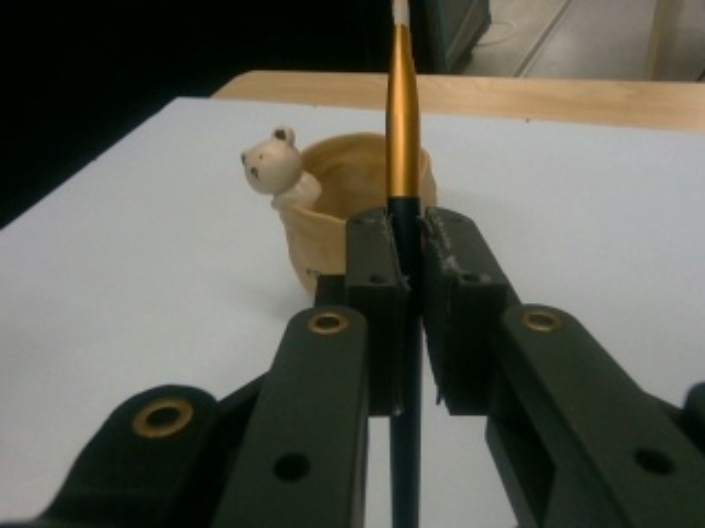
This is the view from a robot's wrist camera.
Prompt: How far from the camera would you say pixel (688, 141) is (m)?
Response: About 0.295 metres.

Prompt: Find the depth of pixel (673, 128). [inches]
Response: Roughly 13.2 inches.

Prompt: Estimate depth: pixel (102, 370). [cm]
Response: Looks like 29.0 centimetres.

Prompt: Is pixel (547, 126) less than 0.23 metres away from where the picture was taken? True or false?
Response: False

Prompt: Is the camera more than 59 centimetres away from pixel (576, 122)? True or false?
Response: False

